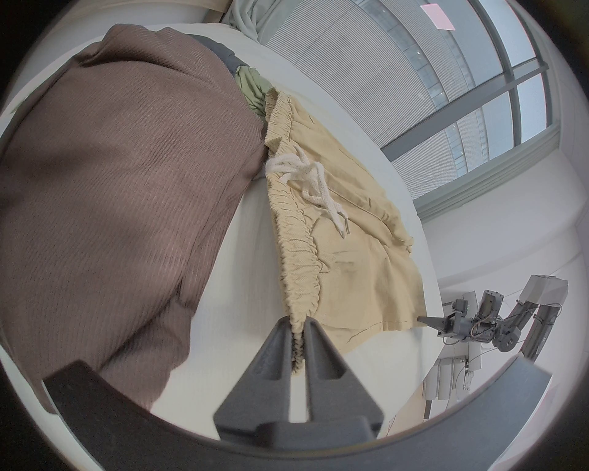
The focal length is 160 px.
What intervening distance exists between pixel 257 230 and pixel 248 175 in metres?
0.05

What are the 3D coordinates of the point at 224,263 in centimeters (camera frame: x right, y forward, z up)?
(-5.4, 11.7, -2.2)

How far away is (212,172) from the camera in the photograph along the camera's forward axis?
10.7 cm

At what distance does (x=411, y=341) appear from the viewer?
0.28 m

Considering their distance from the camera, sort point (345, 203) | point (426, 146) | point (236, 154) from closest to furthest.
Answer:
1. point (236, 154)
2. point (345, 203)
3. point (426, 146)

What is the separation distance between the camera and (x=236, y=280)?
11.8cm

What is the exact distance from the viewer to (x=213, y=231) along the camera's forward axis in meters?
0.11

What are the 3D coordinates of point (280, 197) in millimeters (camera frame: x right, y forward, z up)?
(-11, 127, 32)

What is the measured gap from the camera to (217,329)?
0.09 m

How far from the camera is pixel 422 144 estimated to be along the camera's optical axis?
105.2 centimetres

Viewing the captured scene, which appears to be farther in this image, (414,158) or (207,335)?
(414,158)

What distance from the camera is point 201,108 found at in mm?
102

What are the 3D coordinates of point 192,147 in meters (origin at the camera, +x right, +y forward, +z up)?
(-0.076, 0.097, 0.066)

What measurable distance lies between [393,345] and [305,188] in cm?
30.5

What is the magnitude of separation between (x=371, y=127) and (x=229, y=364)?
160.3 centimetres

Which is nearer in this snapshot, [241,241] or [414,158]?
[241,241]

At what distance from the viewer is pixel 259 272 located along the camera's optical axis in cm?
13.4

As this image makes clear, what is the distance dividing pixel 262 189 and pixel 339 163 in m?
0.12

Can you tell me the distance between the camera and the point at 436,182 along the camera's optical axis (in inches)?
53.08

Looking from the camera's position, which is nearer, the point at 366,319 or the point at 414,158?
the point at 366,319

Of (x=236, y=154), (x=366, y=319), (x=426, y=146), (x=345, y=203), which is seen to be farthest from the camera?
(x=426, y=146)

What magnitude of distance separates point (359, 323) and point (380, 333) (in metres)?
0.08

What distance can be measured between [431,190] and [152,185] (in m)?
2.23
